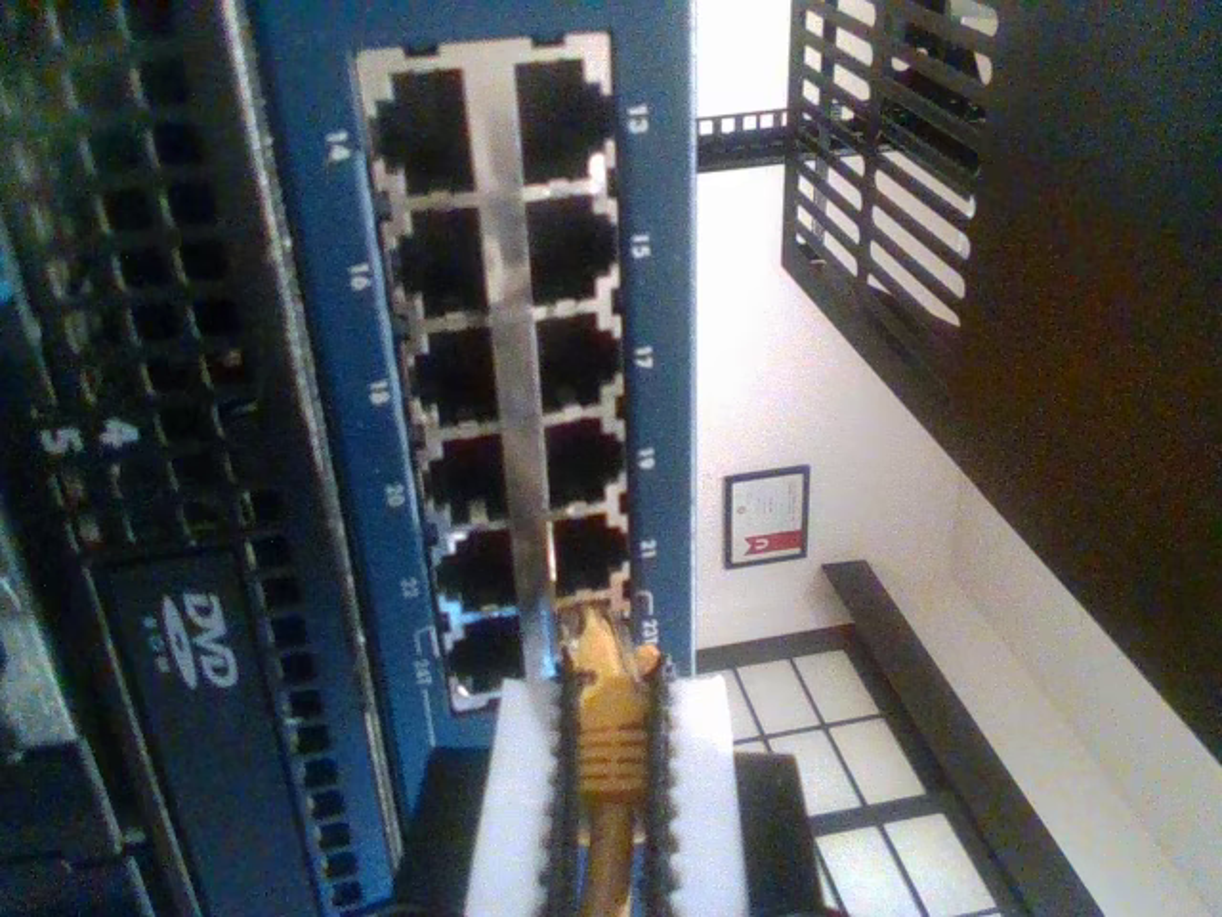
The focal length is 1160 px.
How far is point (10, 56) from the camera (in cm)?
10.1
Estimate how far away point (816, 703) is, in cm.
307.1
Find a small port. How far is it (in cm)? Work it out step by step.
Location: (569, 237)
Edges: (568, 197), (575, 298)
Size in pixels = √((575 − 568)² + (298 − 197)²) = 101 px
Actual size ≈ 1.2 cm
Depth = focal length × actual size / size in pixels = 1160 × 1.2 / 101 = 13.8 cm
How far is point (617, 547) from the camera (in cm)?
15.6
